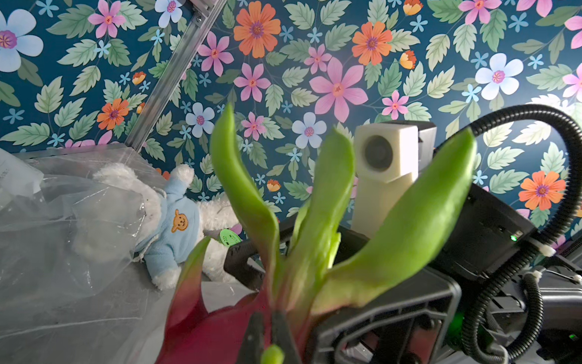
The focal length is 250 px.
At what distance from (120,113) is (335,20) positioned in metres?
0.562

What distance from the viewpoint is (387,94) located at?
623 millimetres

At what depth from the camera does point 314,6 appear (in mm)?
594

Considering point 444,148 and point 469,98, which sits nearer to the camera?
point 444,148

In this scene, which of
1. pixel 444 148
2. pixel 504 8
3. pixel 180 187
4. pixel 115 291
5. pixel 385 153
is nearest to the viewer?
pixel 444 148

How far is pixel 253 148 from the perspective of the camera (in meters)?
0.680

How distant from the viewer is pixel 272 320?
89 millimetres

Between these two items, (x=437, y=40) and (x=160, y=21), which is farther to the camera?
(x=437, y=40)

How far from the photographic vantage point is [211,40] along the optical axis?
63.1cm

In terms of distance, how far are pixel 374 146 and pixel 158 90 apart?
26.44 inches

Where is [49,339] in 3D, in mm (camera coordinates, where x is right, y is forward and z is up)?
(-280, 269, -171)

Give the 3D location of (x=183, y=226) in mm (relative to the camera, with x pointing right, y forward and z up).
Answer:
(-199, 447, -77)

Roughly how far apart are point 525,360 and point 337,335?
0.388m

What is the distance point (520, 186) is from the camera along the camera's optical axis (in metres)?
0.639

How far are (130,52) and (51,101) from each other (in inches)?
6.84

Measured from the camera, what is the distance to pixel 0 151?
0.249 m

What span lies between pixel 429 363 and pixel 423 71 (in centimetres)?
63.1

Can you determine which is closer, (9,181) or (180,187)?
(9,181)

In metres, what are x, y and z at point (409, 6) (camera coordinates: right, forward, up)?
(0.261, 0.580, 0.366)

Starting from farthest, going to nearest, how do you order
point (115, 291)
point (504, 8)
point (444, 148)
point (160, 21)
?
1. point (504, 8)
2. point (160, 21)
3. point (115, 291)
4. point (444, 148)

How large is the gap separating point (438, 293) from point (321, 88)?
0.581 meters

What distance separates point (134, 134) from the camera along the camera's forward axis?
0.672 metres

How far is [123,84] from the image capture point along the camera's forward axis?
0.541m
